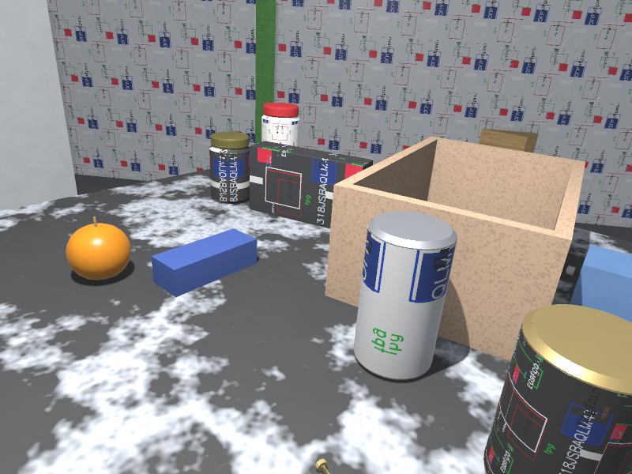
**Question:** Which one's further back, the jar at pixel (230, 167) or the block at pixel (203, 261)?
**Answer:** The jar

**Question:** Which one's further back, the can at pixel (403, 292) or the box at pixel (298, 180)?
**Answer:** The box

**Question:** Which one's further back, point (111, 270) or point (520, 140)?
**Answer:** Point (520, 140)

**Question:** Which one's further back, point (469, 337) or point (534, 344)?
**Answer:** Point (469, 337)

